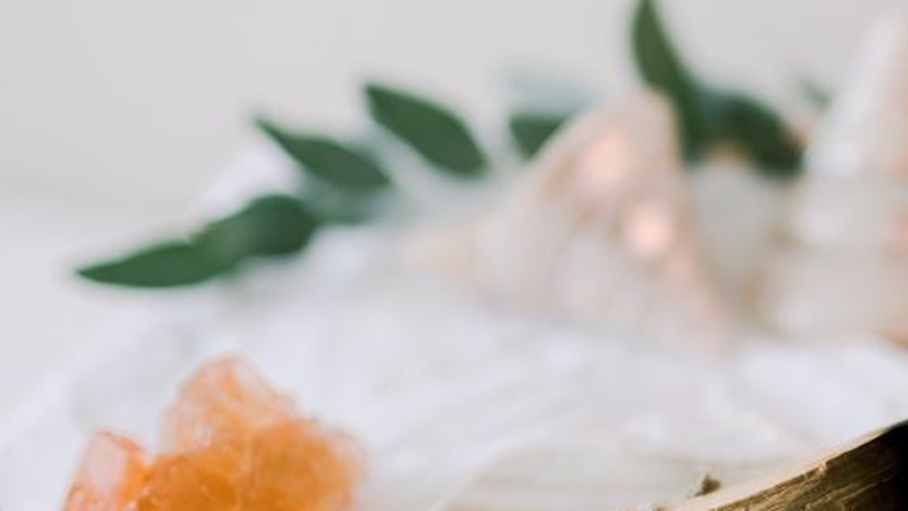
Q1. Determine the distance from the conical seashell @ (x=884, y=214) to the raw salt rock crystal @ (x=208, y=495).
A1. Estimated: 199 mm.

